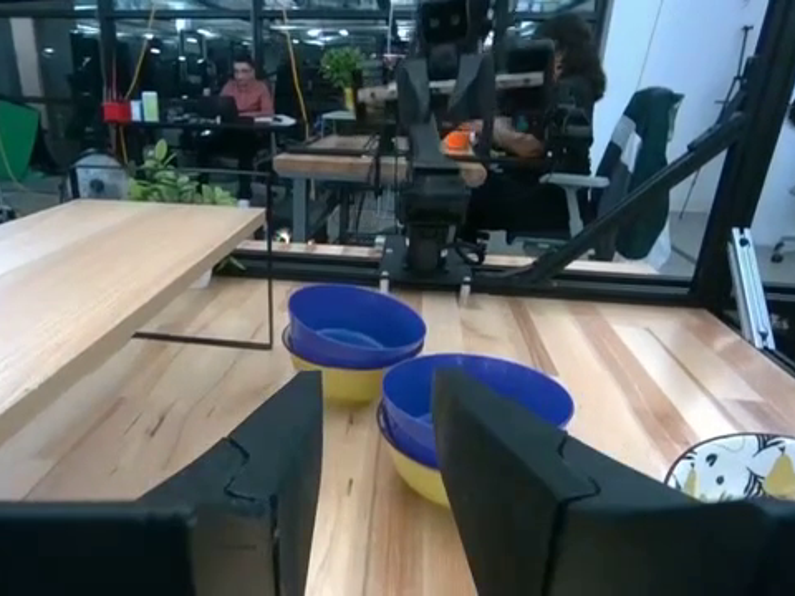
**Question:** How far must the end effector move forward until its tips are level with the yellow-sided bowl near (423, 479)? A rough figure will do.
**Answer:** Approx. 16 centimeters

**Question:** How far left or right should I steer the arm to line up with the yellow-sided bowl near (423, 479)? A rough figure will do.
**Answer:** Right: 4 centimeters

**Question:** I need the distance between the fingertips and the blue bowl near (356, 330). A rough figure will do.
**Answer:** Approx. 40 centimeters

**Question:** Which way, up or down in the wrist camera picture, should the jaws move so they point straight at the yellow-sided bowl near (423, 479)?
**Answer:** Down

